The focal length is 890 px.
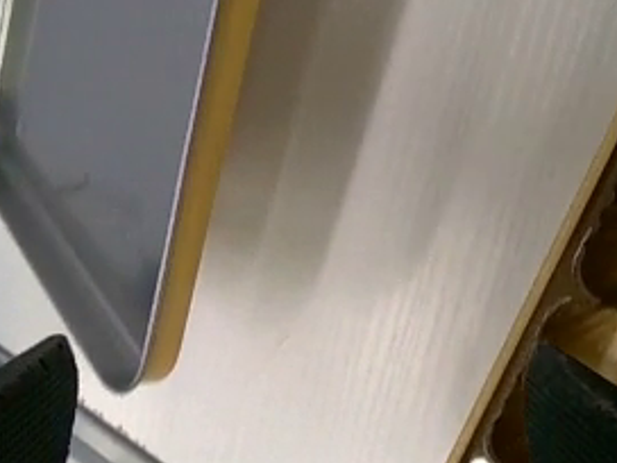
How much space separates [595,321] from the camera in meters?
0.169

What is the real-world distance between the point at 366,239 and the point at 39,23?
0.149m

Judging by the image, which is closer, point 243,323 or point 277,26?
point 277,26

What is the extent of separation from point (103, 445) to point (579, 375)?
24.9 centimetres

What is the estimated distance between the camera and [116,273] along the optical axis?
0.266 m

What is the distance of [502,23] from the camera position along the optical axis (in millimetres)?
224

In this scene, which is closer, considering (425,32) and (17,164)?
(425,32)

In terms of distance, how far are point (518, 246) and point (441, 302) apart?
0.093 ft

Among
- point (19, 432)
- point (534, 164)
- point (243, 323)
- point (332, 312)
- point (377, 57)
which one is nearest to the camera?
point (19, 432)

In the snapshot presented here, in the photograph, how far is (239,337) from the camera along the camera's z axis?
11.39 inches

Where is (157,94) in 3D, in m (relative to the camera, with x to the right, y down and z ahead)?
(-0.043, -0.039, 0.254)

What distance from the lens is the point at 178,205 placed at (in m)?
0.199

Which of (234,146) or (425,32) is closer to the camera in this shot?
(425,32)

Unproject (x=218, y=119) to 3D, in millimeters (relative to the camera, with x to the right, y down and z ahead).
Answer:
(-19, -24, 192)

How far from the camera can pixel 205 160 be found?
0.639 feet

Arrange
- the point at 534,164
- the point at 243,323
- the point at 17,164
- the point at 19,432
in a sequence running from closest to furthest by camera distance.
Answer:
1. the point at 19,432
2. the point at 534,164
3. the point at 243,323
4. the point at 17,164

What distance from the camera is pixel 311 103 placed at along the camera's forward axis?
257 mm

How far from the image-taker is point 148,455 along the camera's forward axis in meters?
0.325

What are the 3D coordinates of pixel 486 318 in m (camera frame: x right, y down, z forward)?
(0.048, 0.023, 0.237)

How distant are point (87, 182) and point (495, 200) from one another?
134 millimetres

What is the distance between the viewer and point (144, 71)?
0.853 feet

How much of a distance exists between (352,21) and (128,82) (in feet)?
0.232

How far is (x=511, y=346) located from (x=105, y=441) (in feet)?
0.690
